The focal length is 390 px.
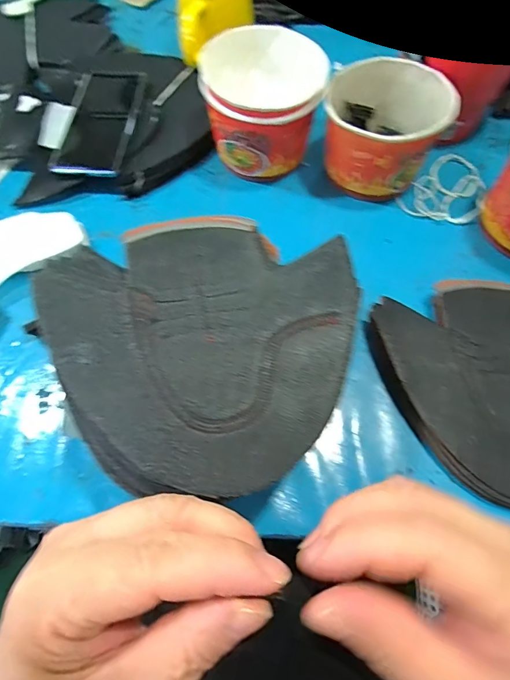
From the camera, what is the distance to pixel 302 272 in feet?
0.852

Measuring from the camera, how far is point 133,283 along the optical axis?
0.249 meters

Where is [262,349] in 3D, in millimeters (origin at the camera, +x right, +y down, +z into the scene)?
(5, 6, 234)

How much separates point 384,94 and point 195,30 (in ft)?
0.761

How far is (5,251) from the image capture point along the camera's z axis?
0.367m

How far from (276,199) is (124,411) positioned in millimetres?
312

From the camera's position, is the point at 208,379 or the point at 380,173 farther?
the point at 380,173

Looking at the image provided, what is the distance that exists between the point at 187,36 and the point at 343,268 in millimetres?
392

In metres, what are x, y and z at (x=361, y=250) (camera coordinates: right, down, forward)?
(0.109, -0.092, 0.404)

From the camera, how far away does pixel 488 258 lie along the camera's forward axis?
0.386 m

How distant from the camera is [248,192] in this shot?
443 mm

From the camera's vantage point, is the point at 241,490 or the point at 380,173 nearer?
the point at 241,490

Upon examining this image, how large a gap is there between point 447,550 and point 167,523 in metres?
0.091

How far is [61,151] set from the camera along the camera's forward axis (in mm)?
413

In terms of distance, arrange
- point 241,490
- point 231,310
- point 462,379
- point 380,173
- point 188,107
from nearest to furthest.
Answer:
point 241,490 → point 231,310 → point 462,379 → point 380,173 → point 188,107

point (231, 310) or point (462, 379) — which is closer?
point (231, 310)

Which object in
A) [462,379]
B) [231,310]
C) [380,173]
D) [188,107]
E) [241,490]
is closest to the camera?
[241,490]

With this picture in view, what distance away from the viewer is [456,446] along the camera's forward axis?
0.289 m

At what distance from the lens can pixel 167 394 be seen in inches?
8.76

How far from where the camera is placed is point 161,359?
0.230 meters

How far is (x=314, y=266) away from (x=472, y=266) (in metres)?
0.211

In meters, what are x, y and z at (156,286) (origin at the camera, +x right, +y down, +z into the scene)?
(-0.062, -0.034, 0.248)

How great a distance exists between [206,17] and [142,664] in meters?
0.582
